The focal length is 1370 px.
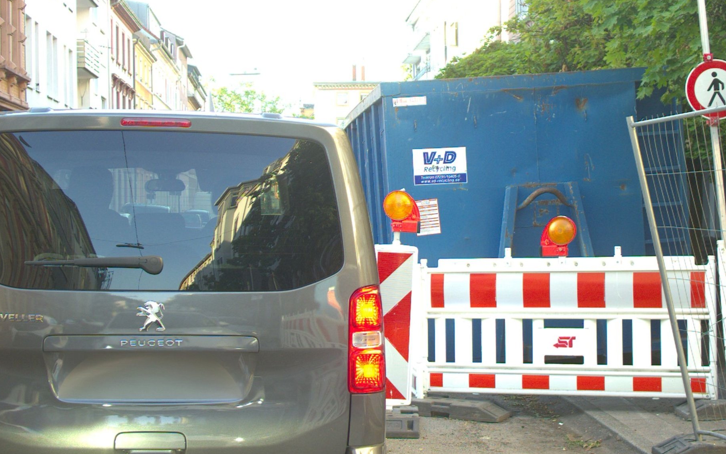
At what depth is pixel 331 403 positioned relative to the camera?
507 cm

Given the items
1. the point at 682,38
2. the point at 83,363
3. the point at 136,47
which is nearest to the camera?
the point at 83,363

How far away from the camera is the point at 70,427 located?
16.3 feet

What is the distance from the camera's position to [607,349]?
11.5m

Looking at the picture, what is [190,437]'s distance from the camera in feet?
16.4

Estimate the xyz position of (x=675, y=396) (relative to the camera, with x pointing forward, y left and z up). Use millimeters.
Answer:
(9488, -2160, -1164)

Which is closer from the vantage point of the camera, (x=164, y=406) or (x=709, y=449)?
(x=164, y=406)

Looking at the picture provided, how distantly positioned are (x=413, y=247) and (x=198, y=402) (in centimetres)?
654

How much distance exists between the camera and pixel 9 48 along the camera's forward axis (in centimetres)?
3355

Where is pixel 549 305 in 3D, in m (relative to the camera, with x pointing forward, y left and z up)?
(9.85, -1.34, -0.56)

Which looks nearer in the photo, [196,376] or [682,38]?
[196,376]

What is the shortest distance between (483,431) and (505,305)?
94 cm

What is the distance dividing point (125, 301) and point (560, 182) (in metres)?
6.93

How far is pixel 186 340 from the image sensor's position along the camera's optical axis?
4.97 meters

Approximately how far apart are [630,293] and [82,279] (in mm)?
5486

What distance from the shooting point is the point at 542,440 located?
9365mm

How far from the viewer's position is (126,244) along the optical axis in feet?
16.7

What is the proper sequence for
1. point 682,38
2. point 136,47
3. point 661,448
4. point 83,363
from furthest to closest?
point 136,47 → point 682,38 → point 661,448 → point 83,363

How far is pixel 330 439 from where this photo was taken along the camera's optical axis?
508cm

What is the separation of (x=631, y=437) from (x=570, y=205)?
9.09 ft

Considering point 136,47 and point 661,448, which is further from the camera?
point 136,47

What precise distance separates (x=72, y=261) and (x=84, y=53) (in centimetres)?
4442

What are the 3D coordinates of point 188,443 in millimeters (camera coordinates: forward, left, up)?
(5012, 638, -785)
